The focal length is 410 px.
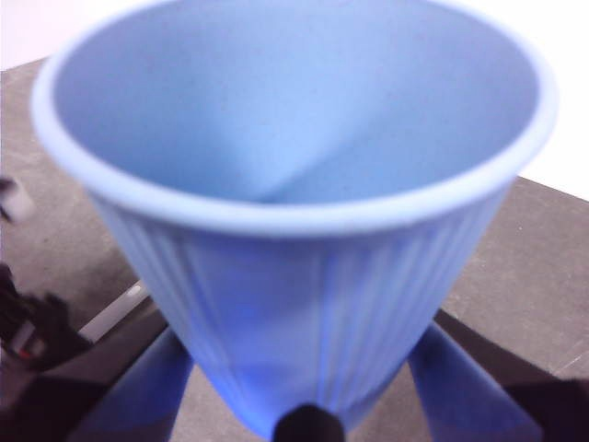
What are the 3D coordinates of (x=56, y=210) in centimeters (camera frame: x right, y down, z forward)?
(-30.1, -1.1, 51.3)

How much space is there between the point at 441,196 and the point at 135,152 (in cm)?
6.4

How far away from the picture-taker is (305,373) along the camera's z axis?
7.5cm

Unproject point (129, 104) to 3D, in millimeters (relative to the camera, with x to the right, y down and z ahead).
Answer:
(-34, -23, 83)

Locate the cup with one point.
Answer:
[294,203]

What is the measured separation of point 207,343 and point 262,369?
0.01 meters

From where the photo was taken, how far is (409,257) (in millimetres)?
55

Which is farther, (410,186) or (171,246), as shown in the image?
(410,186)

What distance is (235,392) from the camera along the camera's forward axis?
9.0 centimetres

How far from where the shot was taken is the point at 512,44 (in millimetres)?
72

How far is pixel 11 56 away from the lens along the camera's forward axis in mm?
786

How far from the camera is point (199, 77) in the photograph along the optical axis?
0.10 metres

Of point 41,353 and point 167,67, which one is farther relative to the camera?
point 41,353

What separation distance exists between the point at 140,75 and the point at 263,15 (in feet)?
0.10

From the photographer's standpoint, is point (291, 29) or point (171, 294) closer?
point (171, 294)

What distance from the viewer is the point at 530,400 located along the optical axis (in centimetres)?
7.0

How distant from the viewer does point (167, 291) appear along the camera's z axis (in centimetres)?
6.5

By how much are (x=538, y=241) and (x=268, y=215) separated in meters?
0.65
